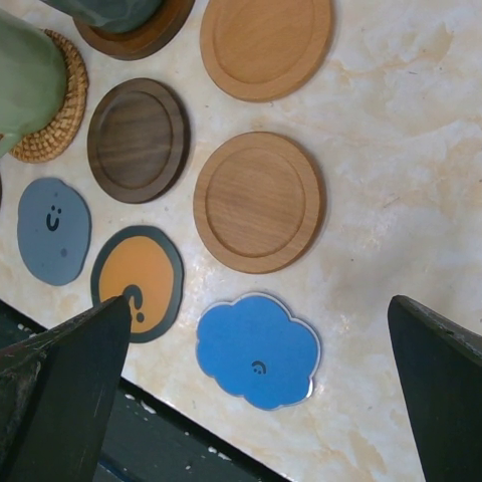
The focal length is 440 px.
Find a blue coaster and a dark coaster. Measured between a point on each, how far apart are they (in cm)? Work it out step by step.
Blue coaster: at (259, 345), depth ≈ 28.3 cm
Dark coaster: at (138, 138), depth ≈ 31.2 cm
Gap in the image plane ≈ 16.8 cm
Depth gap = 31.2 - 28.3 = 2.9 cm
Distance = √(gap in the image plane² + depth gap²) = √(16.8² + 2.9²) = 17.0 cm
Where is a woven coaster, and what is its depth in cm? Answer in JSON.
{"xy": [43, 145], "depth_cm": 34.8}
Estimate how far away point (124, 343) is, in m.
0.14
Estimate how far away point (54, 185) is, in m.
0.35
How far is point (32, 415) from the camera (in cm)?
8.5
